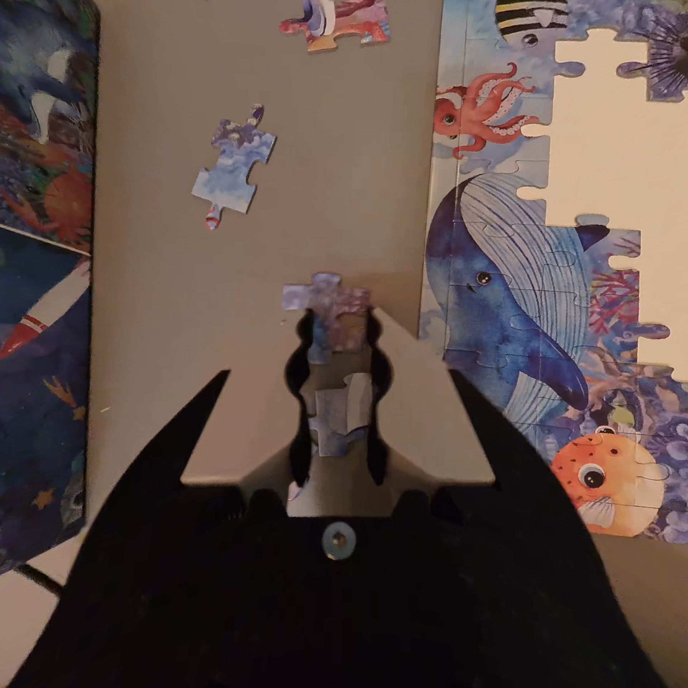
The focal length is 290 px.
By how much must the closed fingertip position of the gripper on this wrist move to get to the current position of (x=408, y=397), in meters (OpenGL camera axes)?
(0.019, -0.030, 0.067)

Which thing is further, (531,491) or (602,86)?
(602,86)

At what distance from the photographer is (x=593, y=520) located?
14.0 cm

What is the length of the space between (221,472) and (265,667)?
0.114 ft

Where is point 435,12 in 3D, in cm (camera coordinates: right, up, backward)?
(5.1, 18.5, -16.2)

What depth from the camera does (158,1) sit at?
6.75 inches

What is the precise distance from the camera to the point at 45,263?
0.142 m

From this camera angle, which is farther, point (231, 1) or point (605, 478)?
point (231, 1)

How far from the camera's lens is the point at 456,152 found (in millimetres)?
156

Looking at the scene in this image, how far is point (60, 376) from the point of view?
14.6cm

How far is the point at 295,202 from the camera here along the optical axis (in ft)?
0.529

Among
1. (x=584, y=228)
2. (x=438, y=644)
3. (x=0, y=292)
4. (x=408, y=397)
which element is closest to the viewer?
(x=438, y=644)

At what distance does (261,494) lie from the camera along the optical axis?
6.0cm

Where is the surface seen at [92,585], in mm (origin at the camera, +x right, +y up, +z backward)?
(-42, -40, -48)

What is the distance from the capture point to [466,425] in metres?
0.077

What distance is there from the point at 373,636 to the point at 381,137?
0.196 m

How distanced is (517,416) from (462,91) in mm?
177

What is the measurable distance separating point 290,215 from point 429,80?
10.7 cm

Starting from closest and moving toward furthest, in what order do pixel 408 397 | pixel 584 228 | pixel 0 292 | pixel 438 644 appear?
1. pixel 438 644
2. pixel 408 397
3. pixel 0 292
4. pixel 584 228

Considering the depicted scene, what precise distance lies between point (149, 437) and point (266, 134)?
180mm

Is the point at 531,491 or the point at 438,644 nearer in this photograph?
the point at 438,644

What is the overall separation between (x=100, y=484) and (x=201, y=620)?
164mm

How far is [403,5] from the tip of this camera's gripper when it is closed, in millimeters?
180

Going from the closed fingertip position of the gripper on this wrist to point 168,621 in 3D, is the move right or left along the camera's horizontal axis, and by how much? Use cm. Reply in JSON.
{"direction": "left", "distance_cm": 2.5}

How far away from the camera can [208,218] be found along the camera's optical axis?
16.2 centimetres

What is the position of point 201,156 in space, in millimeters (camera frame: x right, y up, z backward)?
(-81, 107, -165)

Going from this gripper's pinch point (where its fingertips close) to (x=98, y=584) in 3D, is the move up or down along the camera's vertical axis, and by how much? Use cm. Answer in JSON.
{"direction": "down", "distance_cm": 5.5}
